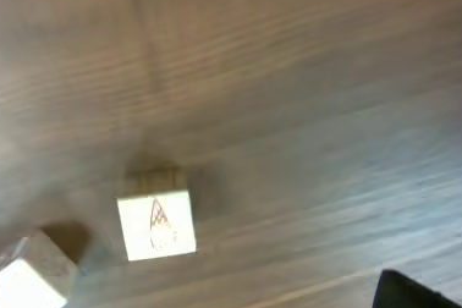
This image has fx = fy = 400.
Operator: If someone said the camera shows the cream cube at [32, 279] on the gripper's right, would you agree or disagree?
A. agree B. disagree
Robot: B
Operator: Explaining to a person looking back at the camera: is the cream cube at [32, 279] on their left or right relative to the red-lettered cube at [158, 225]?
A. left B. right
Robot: B
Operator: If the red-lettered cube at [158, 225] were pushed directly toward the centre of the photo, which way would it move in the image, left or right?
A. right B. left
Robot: A
